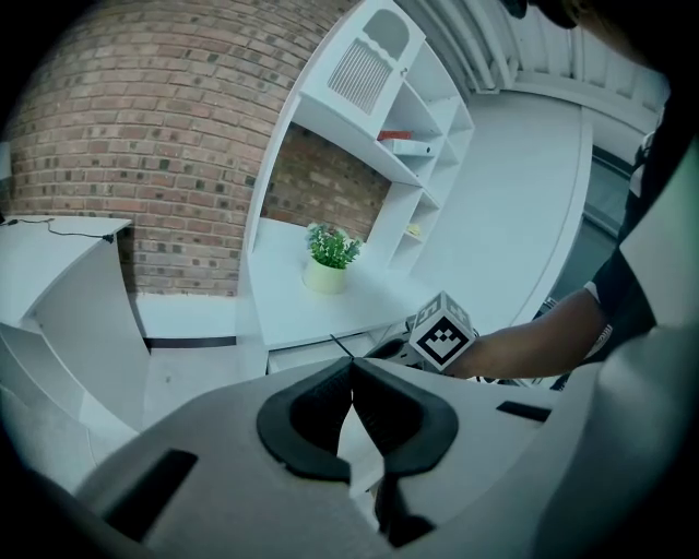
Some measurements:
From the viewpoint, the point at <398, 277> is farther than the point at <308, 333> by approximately 61.6 centimeters.
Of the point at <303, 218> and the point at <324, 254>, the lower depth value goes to the point at <324, 254>.
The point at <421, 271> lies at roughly 131.6 centimeters from the camera.
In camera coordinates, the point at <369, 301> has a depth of 52.6 centimeters.
